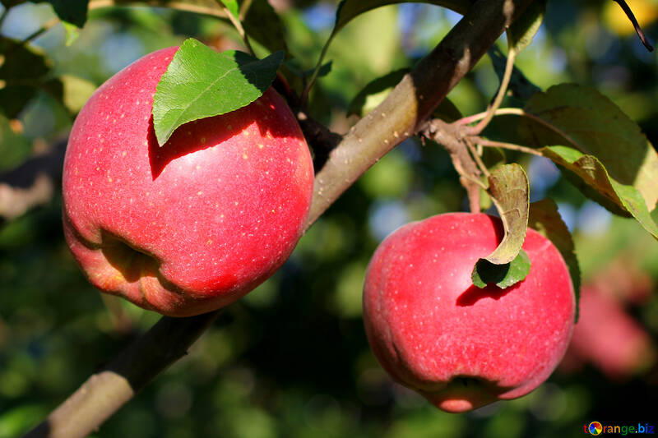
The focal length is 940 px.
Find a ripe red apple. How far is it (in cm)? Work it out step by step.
Location: (183, 195)
Endpoints: (65, 180), (307, 212)
Span in the image = √((307 - 65)² + (212 - 180)²) = 244 px
True span ≈ 7.8 cm
Distance from the camera = focal length · true span / span in the image = 940 · 7.8 / 244 = 30.0 cm
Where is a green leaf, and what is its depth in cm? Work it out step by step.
Location: (207, 85)
Endpoints: (153, 108), (281, 55)
Span in the image = √((281 - 153)² + (108 - 55)²) = 139 px
True span ≈ 4.3 cm
Distance from the camera = focal length · true span / span in the image = 940 · 4.3 / 139 = 29.1 cm
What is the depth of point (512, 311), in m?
0.337
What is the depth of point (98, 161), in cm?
29.7
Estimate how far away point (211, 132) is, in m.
0.298
